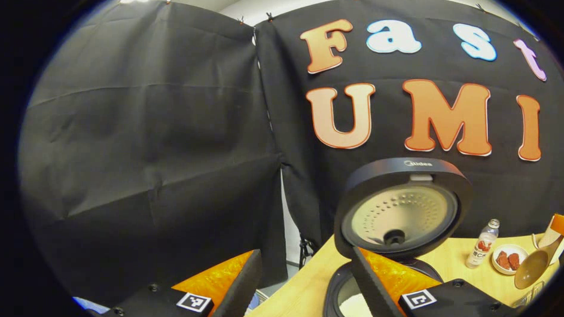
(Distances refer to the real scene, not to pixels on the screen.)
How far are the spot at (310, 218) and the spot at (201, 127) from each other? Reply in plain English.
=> Around 82.1 centimeters, point to point.
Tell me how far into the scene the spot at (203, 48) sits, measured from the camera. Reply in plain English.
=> Looks like 69.7 centimeters.
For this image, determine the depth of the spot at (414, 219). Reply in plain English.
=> Roughly 25.9 centimeters.
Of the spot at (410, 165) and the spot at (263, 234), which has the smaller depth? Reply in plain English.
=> It's the spot at (410, 165).
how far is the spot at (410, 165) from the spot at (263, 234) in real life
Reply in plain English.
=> About 94.9 centimeters apart.
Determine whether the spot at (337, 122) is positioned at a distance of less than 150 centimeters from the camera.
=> yes
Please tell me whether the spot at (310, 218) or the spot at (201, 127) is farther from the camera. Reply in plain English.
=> The spot at (310, 218) is the more distant one.
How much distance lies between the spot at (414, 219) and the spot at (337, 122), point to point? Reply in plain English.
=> Close to 65.2 centimeters.
